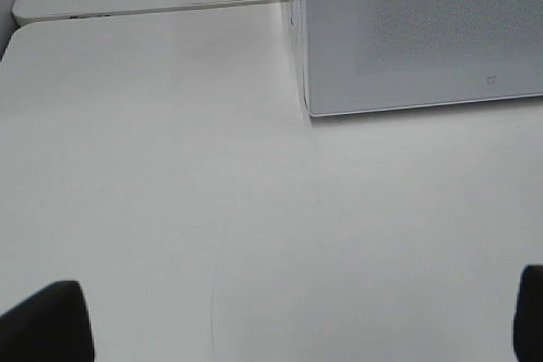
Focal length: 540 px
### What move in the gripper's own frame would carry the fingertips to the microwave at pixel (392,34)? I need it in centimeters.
right: 8.1 cm / up: 4.1 cm / forward: 38.5 cm

